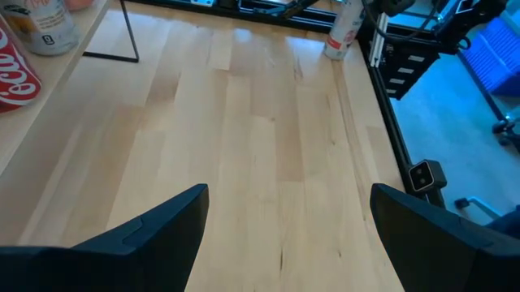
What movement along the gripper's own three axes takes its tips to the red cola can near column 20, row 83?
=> 23.3cm to the left; 3.0cm up; 14.9cm forward
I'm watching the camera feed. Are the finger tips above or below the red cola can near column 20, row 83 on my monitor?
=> below
